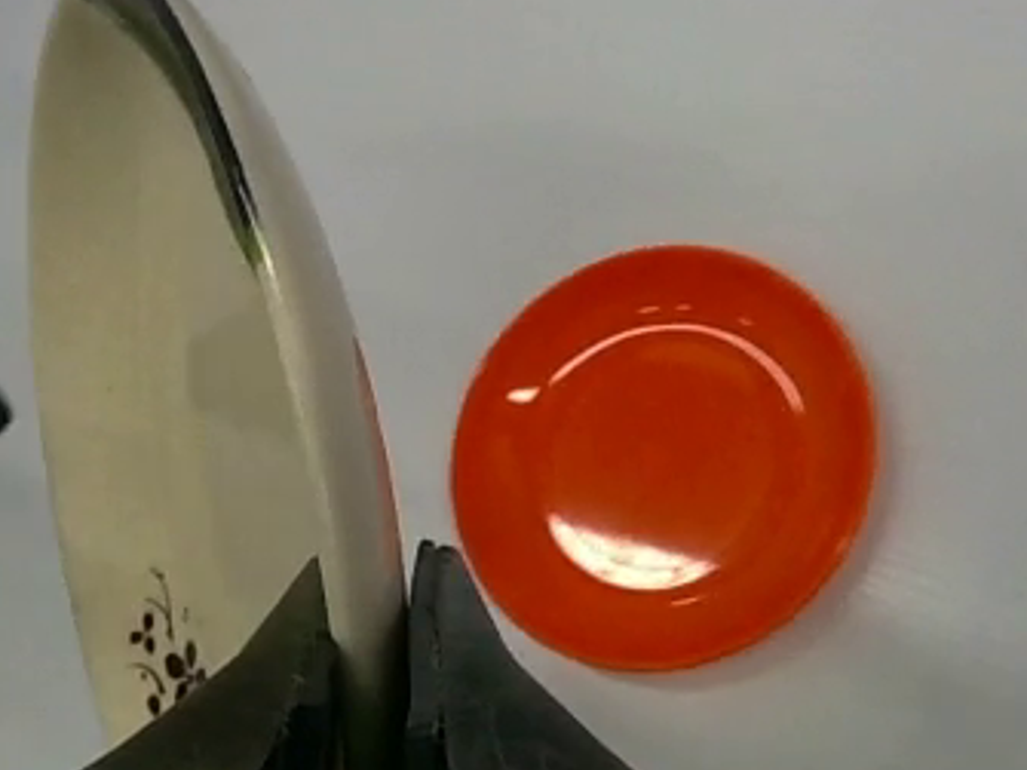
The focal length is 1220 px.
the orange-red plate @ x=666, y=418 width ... 0.148 metres
